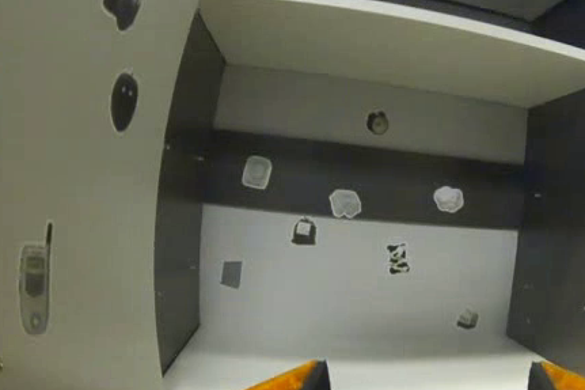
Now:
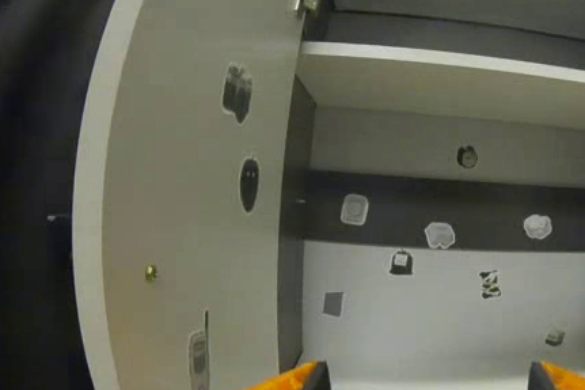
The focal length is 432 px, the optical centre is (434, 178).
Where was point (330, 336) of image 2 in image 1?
[227, 308]
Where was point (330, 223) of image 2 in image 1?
[230, 186]
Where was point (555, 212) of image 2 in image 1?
[468, 186]
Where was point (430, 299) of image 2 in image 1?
[334, 272]
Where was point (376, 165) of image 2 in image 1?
[283, 127]
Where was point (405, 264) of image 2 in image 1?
[307, 233]
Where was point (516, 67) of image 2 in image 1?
[428, 18]
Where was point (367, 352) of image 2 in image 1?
[265, 327]
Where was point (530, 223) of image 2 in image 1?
[440, 195]
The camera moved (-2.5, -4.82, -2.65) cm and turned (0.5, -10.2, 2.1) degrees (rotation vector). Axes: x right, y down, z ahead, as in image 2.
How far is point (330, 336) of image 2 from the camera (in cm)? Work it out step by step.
In image 1: (227, 308)
Lens distortion: too large to triangulate
Depth by eye ≈ 61.0 cm
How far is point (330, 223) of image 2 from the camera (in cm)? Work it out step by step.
In image 1: (230, 186)
Lens distortion: too large to triangulate
Depth by eye ≈ 62.5 cm
